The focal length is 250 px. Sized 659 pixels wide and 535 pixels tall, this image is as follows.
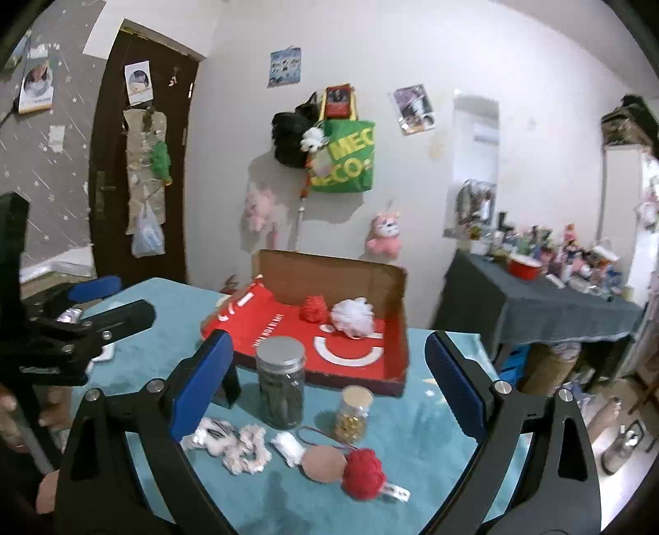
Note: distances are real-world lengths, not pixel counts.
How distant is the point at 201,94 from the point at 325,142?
112.7 centimetres

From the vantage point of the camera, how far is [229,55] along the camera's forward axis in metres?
1.25

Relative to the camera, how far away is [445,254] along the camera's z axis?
136.0cm

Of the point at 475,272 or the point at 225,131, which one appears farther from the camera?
the point at 225,131

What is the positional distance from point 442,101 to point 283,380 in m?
1.52

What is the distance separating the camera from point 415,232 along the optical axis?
4.476ft

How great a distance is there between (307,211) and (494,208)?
1105 mm

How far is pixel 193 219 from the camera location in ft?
5.42

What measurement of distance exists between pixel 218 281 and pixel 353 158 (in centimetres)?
126.5

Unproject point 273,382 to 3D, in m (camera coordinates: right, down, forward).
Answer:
(-0.061, 0.135, 0.260)

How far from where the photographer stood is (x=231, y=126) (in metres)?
1.41

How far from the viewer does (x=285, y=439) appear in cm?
25.4

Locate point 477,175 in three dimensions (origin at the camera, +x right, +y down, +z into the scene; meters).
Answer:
(0.846, -0.495, 1.196)

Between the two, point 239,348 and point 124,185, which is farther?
point 124,185

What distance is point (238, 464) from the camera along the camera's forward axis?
20.3 centimetres

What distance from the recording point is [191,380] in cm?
7.1

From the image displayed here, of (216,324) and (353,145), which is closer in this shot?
(216,324)

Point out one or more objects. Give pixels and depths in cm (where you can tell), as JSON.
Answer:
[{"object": "white mesh puff", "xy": [353, 315]}, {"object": "cardboard box", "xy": [396, 296], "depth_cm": 57.7}, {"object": "red pompom", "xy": [313, 308], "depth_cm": 54.9}, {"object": "metal lid", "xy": [281, 352], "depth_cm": 26.9}]
